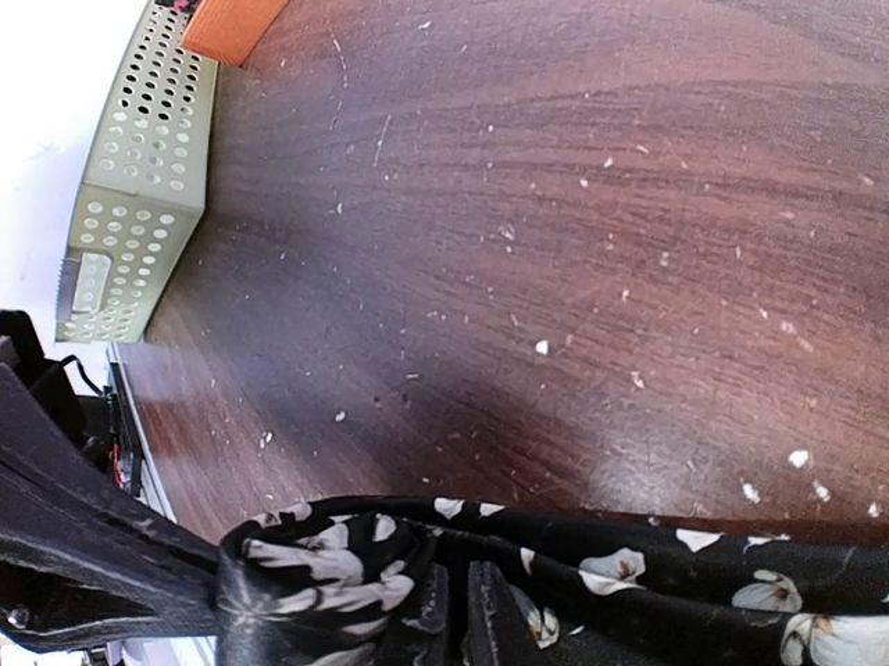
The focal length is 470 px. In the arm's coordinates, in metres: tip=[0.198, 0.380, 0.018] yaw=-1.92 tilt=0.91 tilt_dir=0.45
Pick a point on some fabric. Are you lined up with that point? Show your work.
Fabric: pixel (597, 569)
Going straight down, the gripper lands at: (458, 583)
Gap right in the picture ≈ 0.030 m
Gap up in the picture ≈ 0.007 m
Picture right, in the arm's axes = (cos(yaw), sin(yaw)) = (cos(-1.92), sin(-1.92)) = (-0.342, -0.940)
Picture up, in the arm's axes = (-sin(yaw), cos(yaw)) = (0.940, -0.342)
Move = gap right × picture right + gap up × picture up = 0.030 × (-0.342, -0.940) + 0.007 × (0.940, -0.342) = (-0.004, -0.031) m
Target = tip + move = (0.198, 0.380) + (-0.004, -0.031) = (0.194, 0.349) m
Distance to move = √((-0.004)² + (-0.031)²) = 0.031 m
Lined up (within 0.02 m)? 0.031 ≥ 0.02, so no
